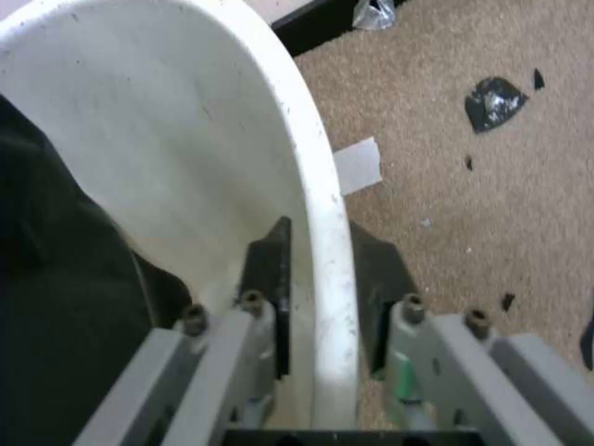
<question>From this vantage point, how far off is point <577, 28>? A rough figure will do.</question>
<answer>13 in.</answer>
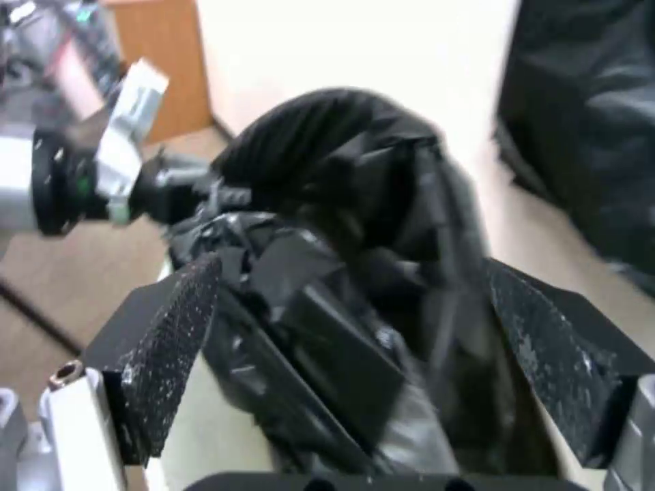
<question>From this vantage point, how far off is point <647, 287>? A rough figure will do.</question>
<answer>12 in.</answer>
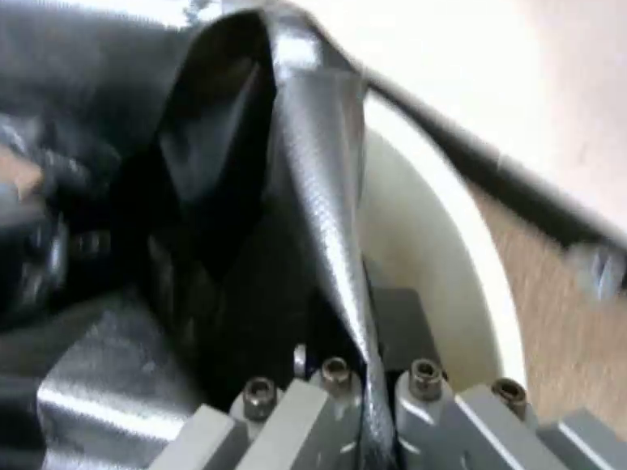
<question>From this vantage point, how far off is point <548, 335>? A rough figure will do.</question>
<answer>17 in.</answer>
